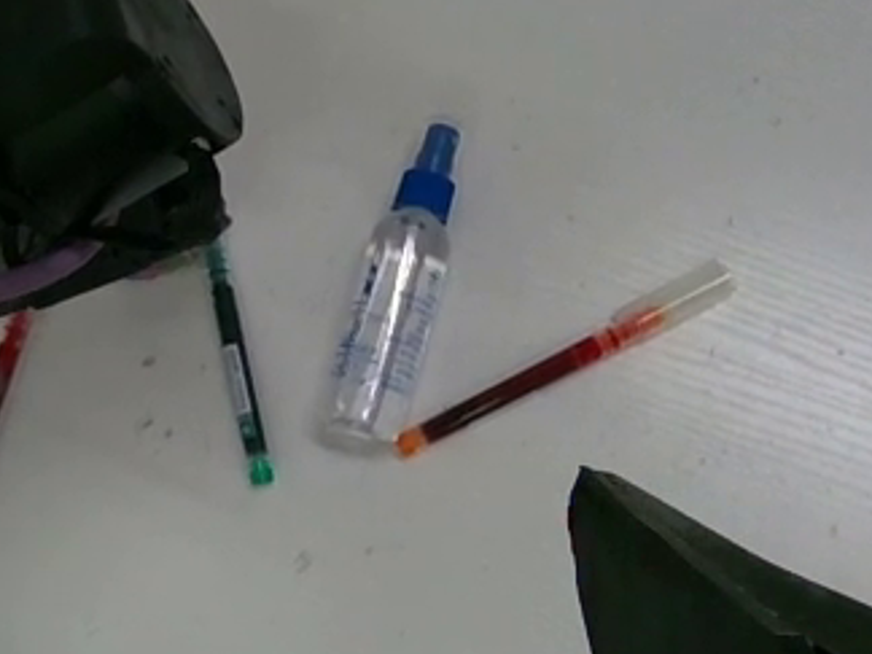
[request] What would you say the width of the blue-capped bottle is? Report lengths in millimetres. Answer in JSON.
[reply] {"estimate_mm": 32}
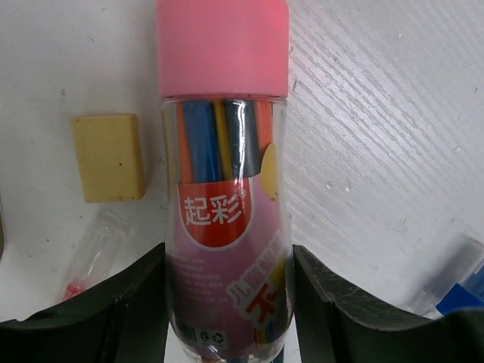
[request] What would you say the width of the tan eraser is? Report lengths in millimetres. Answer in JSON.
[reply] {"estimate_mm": 23}
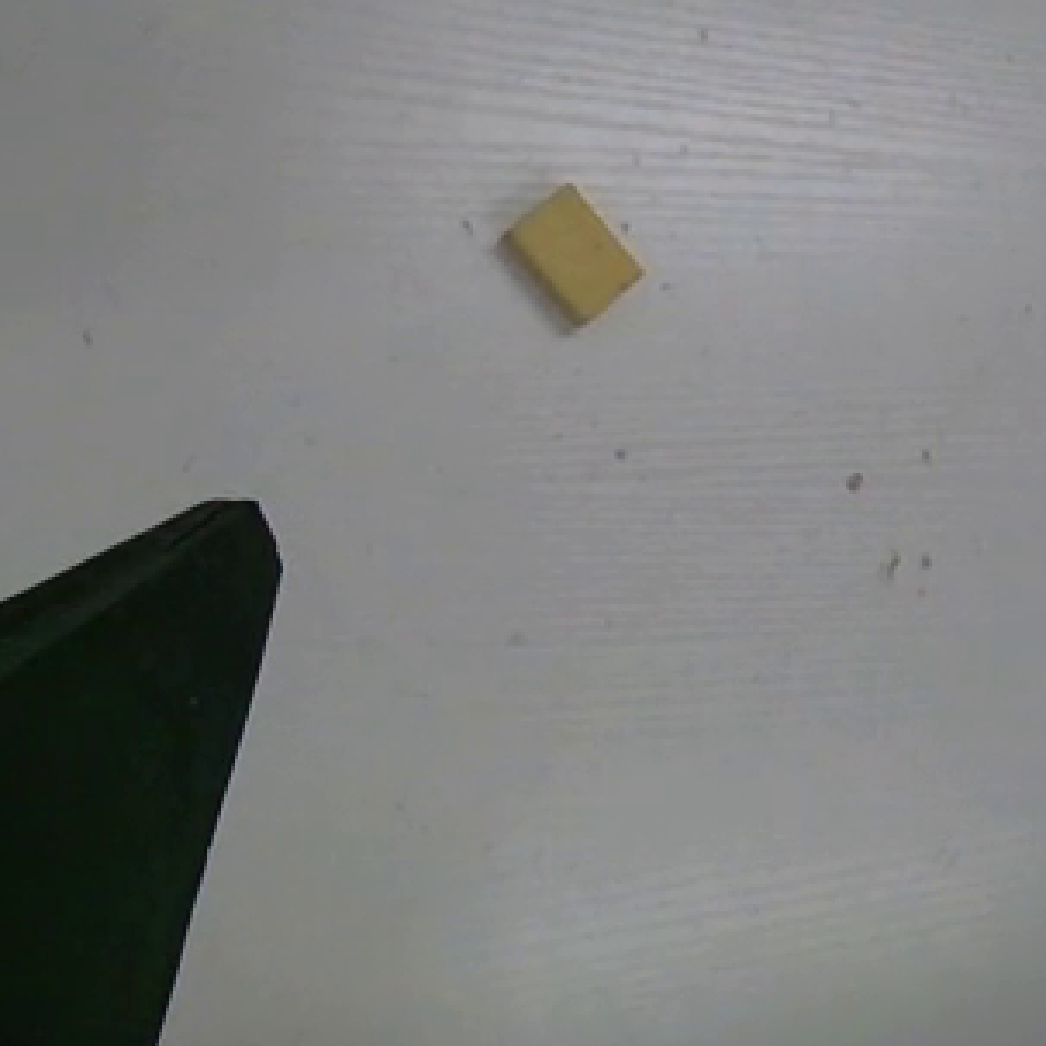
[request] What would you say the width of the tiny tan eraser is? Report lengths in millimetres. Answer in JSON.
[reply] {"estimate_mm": 22}
